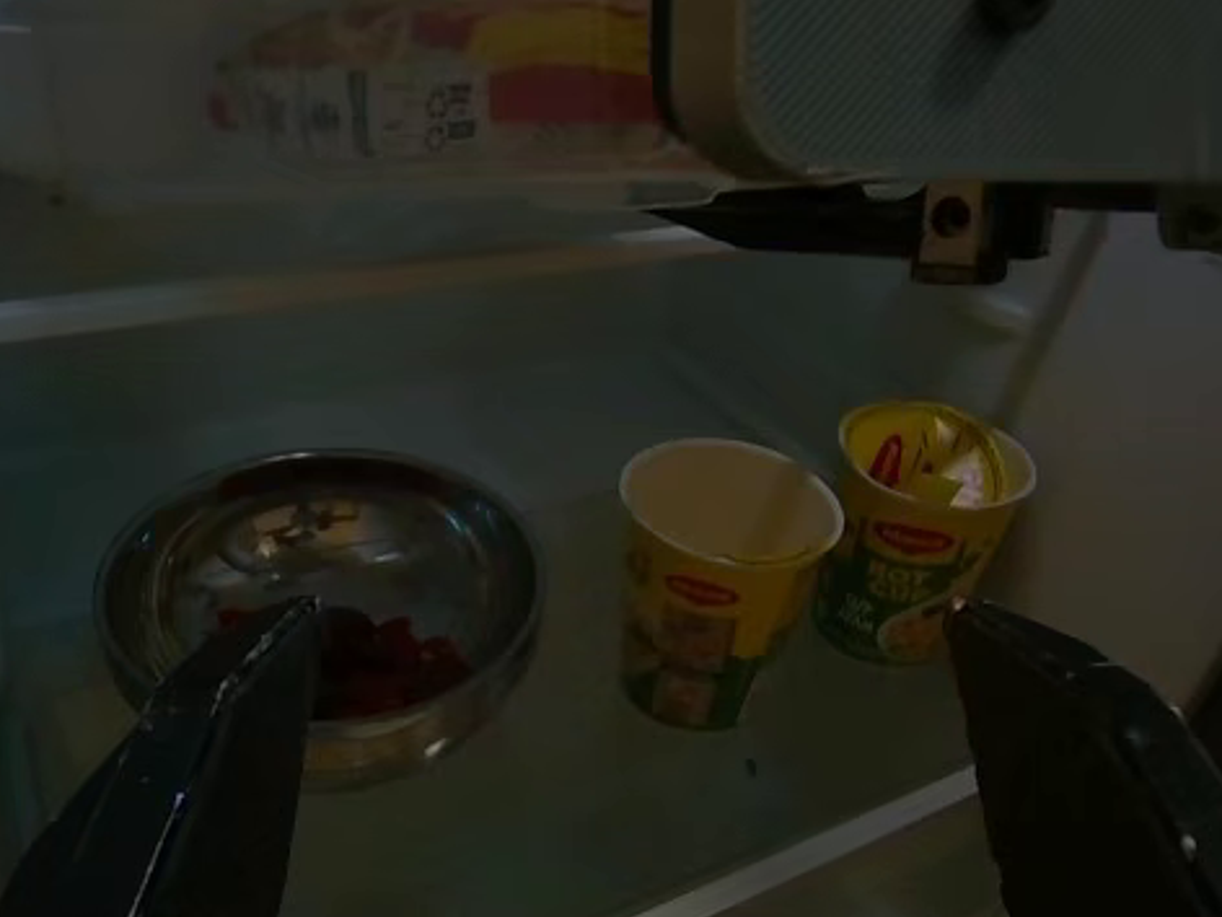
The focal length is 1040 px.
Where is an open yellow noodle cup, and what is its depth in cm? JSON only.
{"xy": [726, 571], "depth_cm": 37.5}
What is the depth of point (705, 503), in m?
0.437
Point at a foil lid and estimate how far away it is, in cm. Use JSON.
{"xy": [922, 457], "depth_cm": 46.1}
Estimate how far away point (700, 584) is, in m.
0.381
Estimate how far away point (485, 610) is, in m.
0.419
